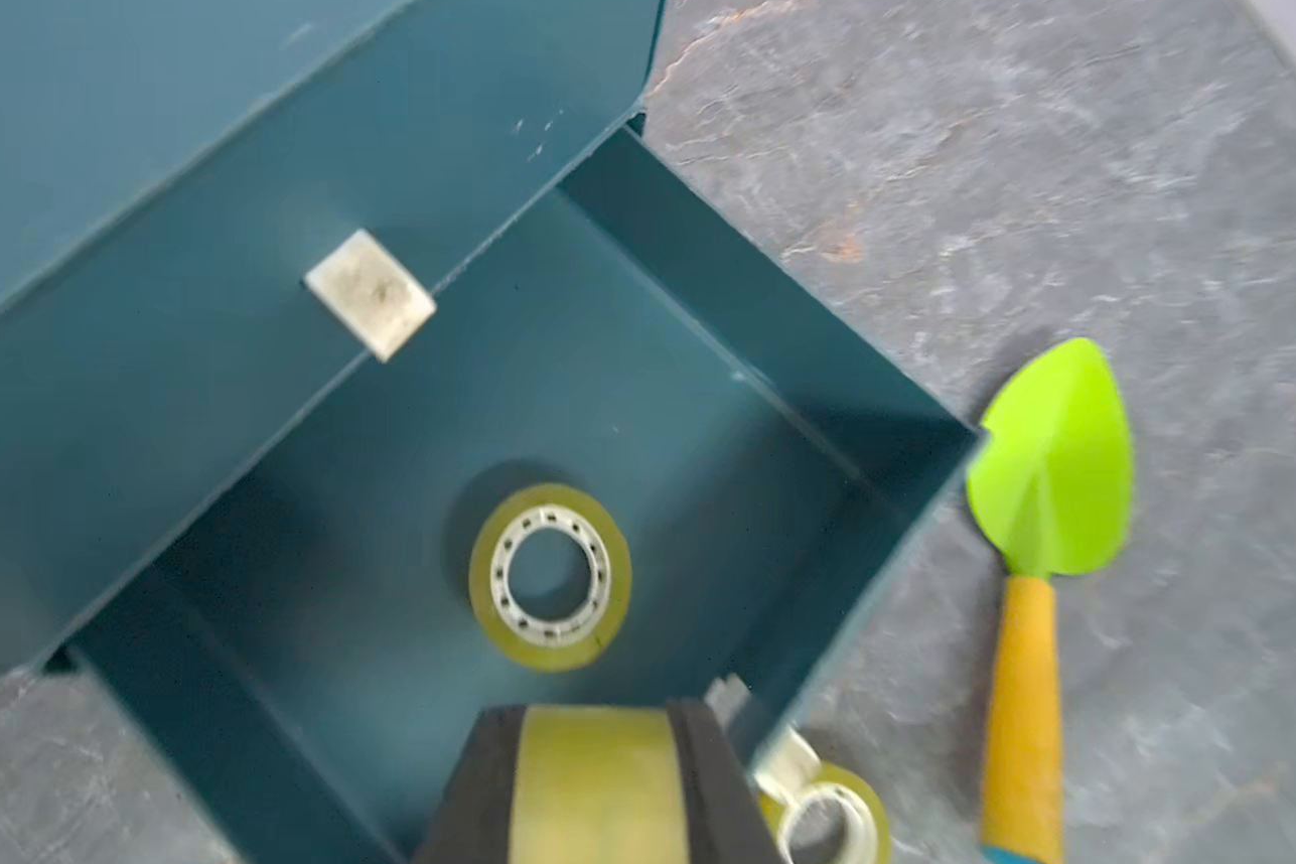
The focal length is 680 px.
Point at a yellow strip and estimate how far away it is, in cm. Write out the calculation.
Location: (599, 832)
Edge pixels: (510, 837), (686, 837)
Apparent size = 686 - 510 = 176 px
Physical size: about 1.6 cm
Depth = focal length * physical size / apparent size = 680 * 1.6 / 176 = 6.2 cm
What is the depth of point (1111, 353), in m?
0.33
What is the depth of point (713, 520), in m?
0.22
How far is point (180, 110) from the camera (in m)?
0.09
